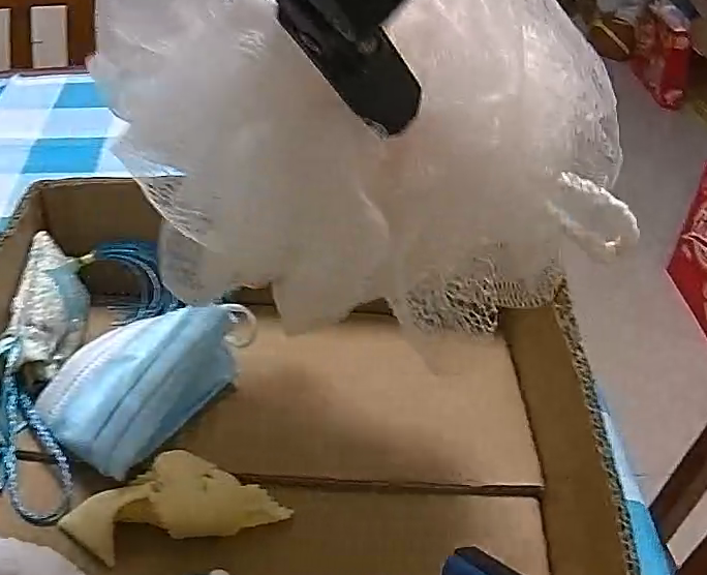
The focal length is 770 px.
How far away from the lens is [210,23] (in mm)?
183

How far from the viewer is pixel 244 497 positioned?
27.6 centimetres

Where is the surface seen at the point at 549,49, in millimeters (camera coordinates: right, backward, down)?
(56, -203, -66)

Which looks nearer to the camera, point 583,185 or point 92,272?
point 583,185

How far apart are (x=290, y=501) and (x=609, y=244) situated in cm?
16.3

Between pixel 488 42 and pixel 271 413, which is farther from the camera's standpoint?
pixel 271 413

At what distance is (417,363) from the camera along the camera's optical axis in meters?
0.375

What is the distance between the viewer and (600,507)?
25.4 cm

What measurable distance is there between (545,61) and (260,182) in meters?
0.085

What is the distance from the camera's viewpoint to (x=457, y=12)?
19.1 centimetres

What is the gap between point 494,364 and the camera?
380 mm

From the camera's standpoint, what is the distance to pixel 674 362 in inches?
64.21

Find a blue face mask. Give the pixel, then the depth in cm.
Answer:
(136, 392), 29.6 cm

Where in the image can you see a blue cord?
[28,439]

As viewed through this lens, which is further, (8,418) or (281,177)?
(8,418)

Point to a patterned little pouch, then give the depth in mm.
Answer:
(49,309), 327 mm

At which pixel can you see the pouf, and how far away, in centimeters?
[369,149], 19.0 centimeters

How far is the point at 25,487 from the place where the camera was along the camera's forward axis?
28.7 cm

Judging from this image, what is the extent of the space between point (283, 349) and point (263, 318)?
0.024m

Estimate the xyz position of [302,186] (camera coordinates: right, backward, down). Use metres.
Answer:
(-0.013, -0.194, -0.025)
